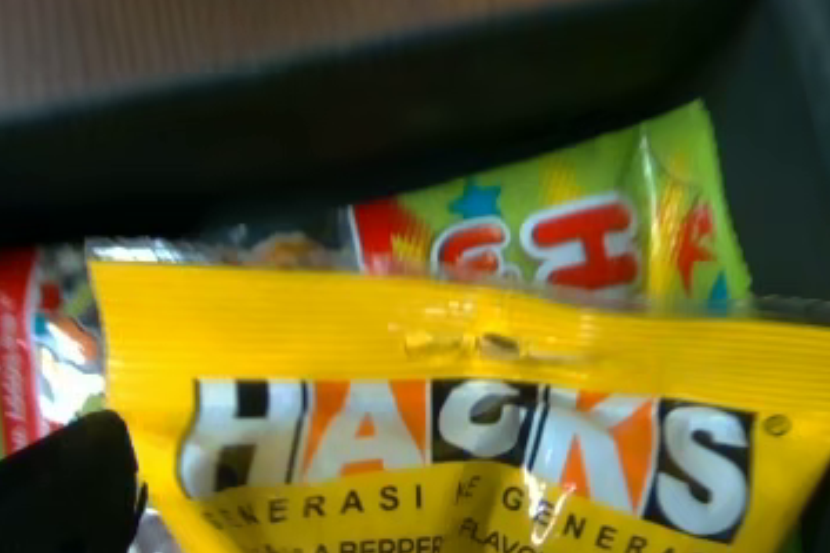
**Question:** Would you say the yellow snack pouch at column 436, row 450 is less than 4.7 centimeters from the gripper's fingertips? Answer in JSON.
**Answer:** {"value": true}

